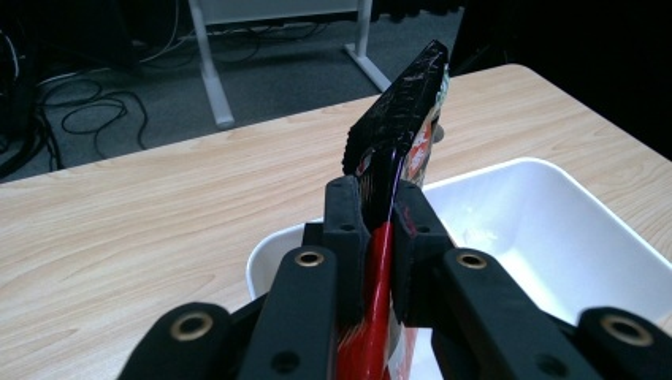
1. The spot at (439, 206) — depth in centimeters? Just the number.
25
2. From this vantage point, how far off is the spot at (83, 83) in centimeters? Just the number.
152
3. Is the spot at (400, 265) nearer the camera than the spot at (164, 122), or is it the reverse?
spot at (400, 265)
